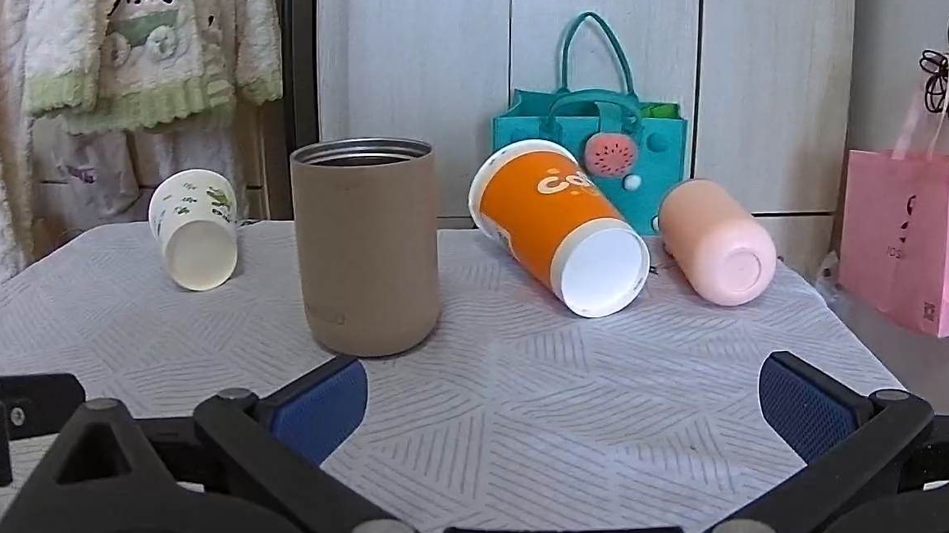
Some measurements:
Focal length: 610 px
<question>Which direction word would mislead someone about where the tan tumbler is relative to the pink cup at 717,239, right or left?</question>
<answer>right</answer>
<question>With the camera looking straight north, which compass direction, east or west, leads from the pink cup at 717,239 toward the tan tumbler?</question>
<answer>west</answer>
